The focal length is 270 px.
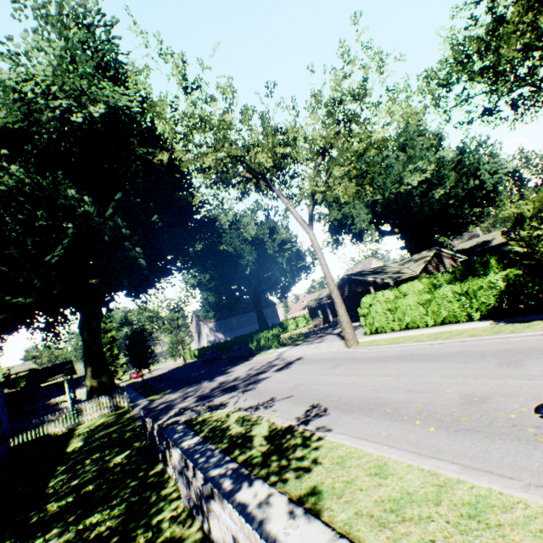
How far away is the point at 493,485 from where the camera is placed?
415 centimetres

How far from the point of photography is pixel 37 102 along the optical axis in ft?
52.1

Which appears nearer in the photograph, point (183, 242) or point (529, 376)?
point (529, 376)

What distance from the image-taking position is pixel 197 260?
131 feet

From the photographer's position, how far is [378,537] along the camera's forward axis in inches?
153

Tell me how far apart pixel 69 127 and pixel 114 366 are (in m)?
55.4

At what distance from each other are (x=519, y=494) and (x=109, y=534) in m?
7.99

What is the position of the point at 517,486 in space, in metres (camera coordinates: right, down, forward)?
(3.77, 3.29, 4.15)

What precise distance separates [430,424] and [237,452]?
17.3 ft

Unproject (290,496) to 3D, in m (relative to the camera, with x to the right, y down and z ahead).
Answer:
(0.38, 4.44, 5.35)

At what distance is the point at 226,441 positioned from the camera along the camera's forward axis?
905cm

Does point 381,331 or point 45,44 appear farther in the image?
point 381,331

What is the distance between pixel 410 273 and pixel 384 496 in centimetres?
2753

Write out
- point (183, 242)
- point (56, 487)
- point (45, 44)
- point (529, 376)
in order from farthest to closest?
point (183, 242) > point (45, 44) > point (56, 487) > point (529, 376)

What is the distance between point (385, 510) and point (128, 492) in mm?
7412

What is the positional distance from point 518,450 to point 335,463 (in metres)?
3.36

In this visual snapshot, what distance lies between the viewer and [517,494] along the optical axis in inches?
153

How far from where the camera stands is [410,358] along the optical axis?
482 inches

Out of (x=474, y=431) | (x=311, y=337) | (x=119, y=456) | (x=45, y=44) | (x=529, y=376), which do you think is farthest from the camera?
(x=311, y=337)

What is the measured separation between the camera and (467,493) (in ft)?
13.7

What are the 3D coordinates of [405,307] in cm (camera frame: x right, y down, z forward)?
(909, 245, 1847)

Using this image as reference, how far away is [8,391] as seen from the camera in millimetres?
27156

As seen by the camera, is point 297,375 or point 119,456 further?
point 297,375
